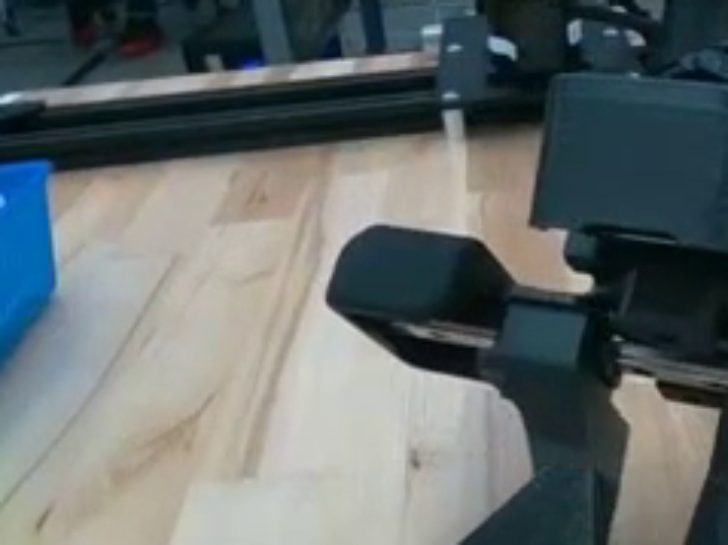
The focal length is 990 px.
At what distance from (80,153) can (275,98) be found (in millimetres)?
119

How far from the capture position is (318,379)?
1.240 feet

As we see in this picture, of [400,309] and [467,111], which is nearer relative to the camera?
[400,309]

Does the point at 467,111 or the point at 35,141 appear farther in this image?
the point at 35,141

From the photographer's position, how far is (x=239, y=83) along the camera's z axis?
70.9cm

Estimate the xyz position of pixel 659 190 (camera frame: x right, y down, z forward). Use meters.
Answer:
(0.055, -0.016, 0.181)

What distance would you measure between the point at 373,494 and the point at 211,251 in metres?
0.218

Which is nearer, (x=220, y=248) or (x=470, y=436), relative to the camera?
(x=470, y=436)

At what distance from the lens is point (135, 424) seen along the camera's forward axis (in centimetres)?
37.5

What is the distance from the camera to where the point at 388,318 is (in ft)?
0.823

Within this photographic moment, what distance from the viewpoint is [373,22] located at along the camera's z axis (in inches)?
111.00

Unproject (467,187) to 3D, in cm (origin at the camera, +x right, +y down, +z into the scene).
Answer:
(5.5, -4.4, 51.9)

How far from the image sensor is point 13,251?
0.440m

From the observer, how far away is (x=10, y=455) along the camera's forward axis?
37.2cm

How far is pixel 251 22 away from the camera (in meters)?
2.571

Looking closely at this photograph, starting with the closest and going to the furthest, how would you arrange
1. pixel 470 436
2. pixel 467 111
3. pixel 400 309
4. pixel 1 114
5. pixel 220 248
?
pixel 400 309
pixel 470 436
pixel 220 248
pixel 467 111
pixel 1 114

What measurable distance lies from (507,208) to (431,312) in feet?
0.836

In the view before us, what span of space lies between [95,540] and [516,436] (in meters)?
0.132

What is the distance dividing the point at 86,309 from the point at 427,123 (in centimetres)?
23.2

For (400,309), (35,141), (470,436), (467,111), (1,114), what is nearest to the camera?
(400,309)

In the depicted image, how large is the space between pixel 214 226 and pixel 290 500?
237mm

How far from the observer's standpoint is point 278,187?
1.843 feet

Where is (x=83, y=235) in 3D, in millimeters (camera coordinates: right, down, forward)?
(-136, -17, 543)
